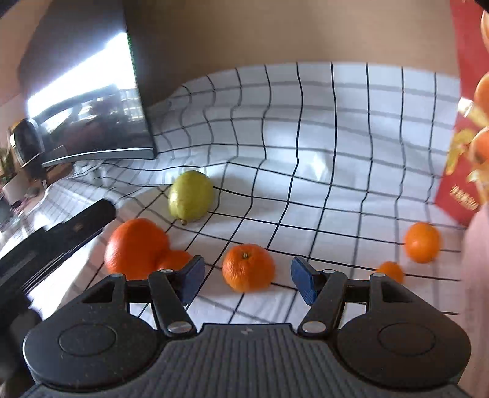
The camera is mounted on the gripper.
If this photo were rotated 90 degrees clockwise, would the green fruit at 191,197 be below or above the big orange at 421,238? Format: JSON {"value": "above"}
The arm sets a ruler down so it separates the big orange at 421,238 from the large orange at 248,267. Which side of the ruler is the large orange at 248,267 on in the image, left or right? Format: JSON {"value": "left"}
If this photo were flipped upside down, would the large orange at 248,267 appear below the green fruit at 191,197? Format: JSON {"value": "no"}
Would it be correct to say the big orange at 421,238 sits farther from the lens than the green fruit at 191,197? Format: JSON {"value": "no"}
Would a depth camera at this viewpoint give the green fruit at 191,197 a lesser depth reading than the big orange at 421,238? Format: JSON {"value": "no"}
